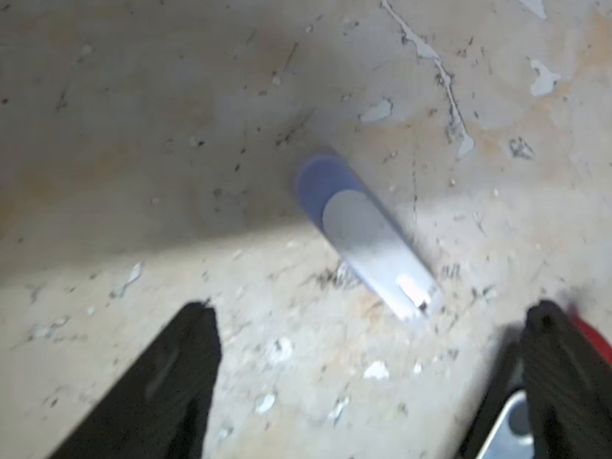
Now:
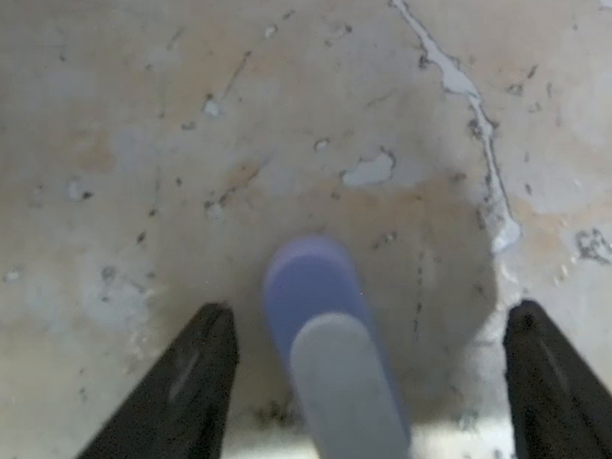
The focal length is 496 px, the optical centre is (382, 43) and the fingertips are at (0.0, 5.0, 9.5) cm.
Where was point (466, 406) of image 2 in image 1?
[451, 261]
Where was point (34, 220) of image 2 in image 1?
[168, 162]
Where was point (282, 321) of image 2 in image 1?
[313, 201]
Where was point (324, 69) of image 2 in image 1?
[344, 50]
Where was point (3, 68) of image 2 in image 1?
[144, 66]
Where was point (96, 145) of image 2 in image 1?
[205, 110]
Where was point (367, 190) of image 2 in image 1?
[376, 124]
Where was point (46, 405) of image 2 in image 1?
[181, 286]
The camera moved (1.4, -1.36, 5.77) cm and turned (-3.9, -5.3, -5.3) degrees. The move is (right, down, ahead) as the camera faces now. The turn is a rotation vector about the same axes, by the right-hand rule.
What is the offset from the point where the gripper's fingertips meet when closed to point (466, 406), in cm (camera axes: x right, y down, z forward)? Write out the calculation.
Same point in image 1: (451, 261)
Lens distortion: small
With the camera's turn undone = (451, 261) rotated by (3.9, 5.3, 5.3) degrees = (477, 232)
Disparity in y = 232 − 406 = -174 px
Pixels from centre = 232 − 43 = 189 px
Depth = (focal length × move down − pixels from centre × move ahead) / disparity = (496 × (-1.36) − 189 × 5.77) / (-174) = (-674.56 − 1090.53) / (-174) = -1765.09 / (-174) = 10.1 cm
Right of the camera ≈ 1.7 cm
Down from the camera ≈ 6.9 cm
From the fingertips = (right, down, depth) − fingertips = (1.7, 6.9, 10.1) − (0.0, 5.0, 9.5) = (1.7, 1.9, 0.6) cm
Between the fingers? no
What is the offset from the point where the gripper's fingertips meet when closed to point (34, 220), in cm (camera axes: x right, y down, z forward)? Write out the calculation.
Same point in image 1: (168, 162)
Lens distortion: small
With the camera's turn undone = (168, 162) rotated by (3.9, 5.3, 5.3) degrees = (215, 106)
Disparity in x = 215 − 34 = 181 px
Pixels from centre = 215 − 382 = -167 px
Depth = (focal length × move right − pixels from centre × move ahead) / disparity = (496 × 1.4 − (-167) × 5.77) / 181 = (694.4 − (-963.59)) / 181 = 1657.99 / 181 = 9.2 cm
Right of the camera ≈ -6.4 cm
Down from the camera ≈ 3.1 cm
From the fingertips = (right, down, depth) − fingertips = (-6.4, 3.1, 9.2) − (0.0, 5.0, 9.5) = (-6.4, -1.9, -0.3) cm
Between the fingers? no
